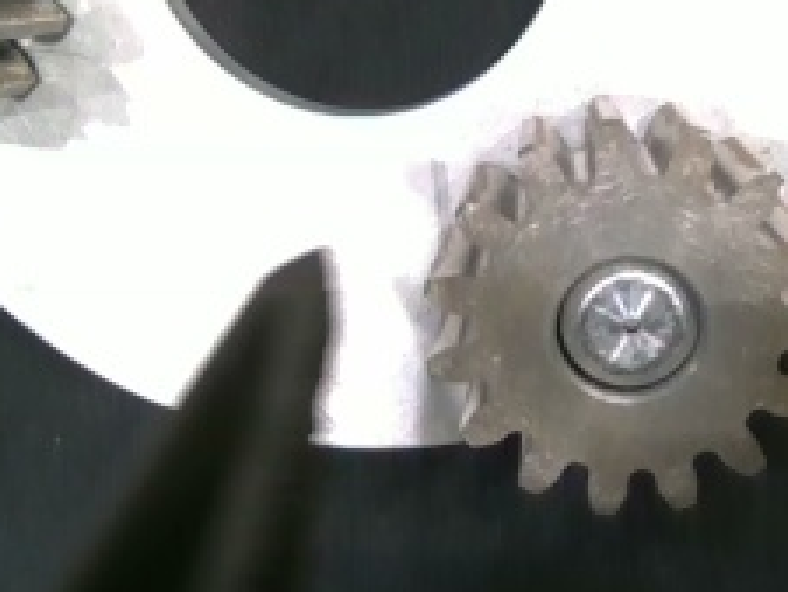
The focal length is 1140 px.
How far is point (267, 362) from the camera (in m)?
0.108
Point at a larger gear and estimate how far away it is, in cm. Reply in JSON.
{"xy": [632, 317], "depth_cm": 11.9}
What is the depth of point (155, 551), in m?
0.083
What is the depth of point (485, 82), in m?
0.135
